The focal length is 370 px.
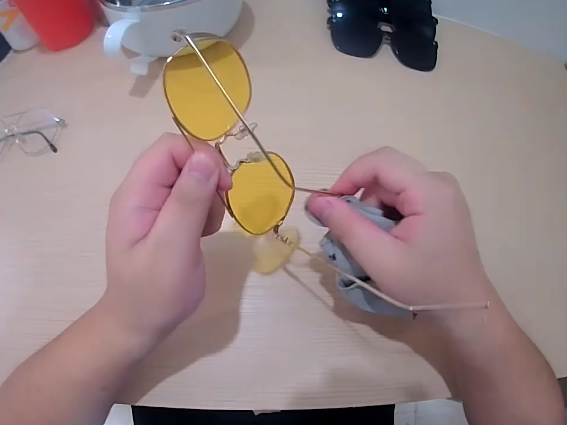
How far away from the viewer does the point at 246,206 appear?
0.331 metres

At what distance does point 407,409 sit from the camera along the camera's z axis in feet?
3.449

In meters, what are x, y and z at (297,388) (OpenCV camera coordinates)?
(0.013, 0.144, 0.276)

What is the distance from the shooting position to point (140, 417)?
0.468 meters

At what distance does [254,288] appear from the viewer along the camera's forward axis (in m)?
0.305

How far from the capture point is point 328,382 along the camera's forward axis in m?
0.283

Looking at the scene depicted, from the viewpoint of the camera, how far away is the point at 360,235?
0.677ft

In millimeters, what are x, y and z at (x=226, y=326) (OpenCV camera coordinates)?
(-48, 95, 292)

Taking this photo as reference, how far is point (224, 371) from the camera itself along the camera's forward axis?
278mm

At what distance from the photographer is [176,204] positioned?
0.177m

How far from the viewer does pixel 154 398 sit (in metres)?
0.264

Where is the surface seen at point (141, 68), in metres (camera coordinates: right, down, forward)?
(-0.151, -0.166, 0.361)
